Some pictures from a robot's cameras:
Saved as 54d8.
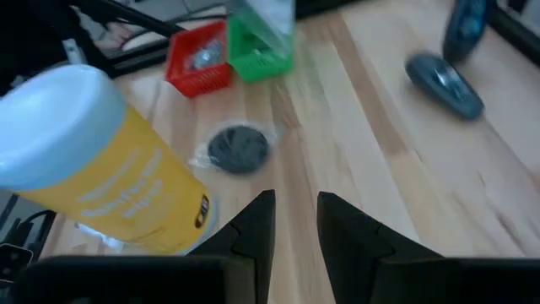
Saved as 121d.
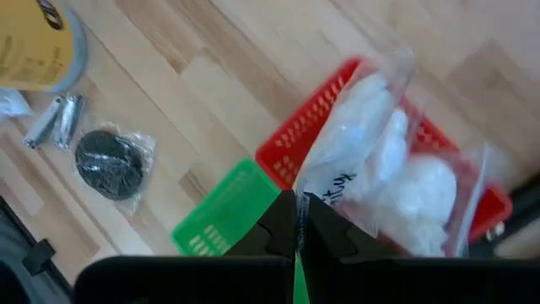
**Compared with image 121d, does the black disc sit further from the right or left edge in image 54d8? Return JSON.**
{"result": "left"}

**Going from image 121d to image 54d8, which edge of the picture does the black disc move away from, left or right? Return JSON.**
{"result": "left"}

